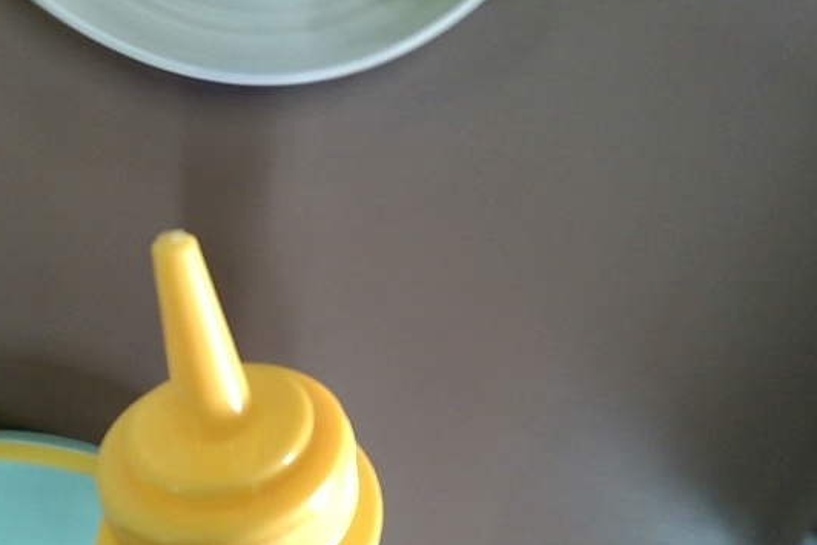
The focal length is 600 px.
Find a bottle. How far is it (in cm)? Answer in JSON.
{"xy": [238, 539], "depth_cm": 9.8}
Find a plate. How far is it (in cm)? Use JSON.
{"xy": [252, 36], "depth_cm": 18.2}
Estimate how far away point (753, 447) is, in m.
0.313
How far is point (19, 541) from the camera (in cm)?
26.1
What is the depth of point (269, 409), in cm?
11.7
